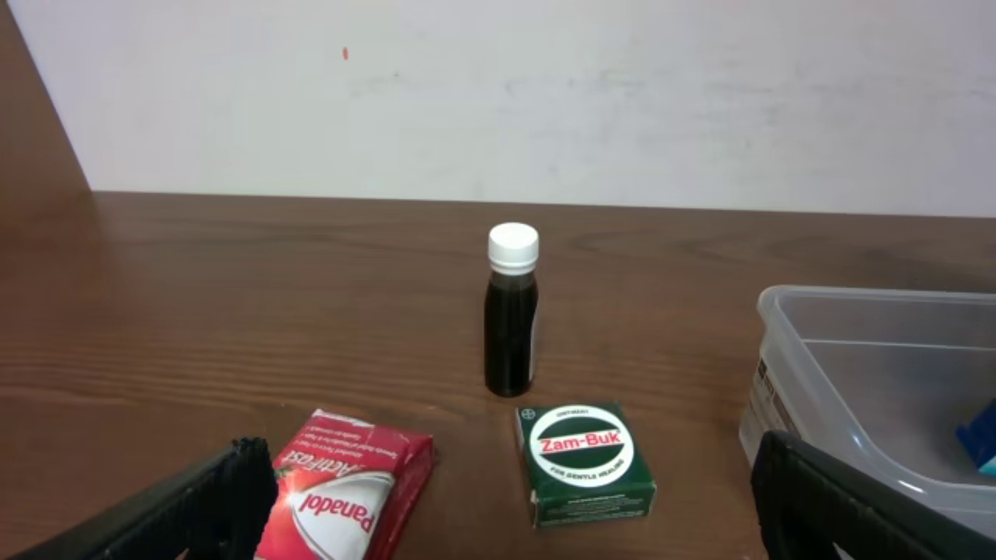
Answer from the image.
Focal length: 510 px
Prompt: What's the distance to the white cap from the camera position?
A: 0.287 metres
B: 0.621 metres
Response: A

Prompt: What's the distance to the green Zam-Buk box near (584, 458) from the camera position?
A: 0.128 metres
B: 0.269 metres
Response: B

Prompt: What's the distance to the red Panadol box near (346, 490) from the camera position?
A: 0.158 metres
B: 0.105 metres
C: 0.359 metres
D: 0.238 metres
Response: D

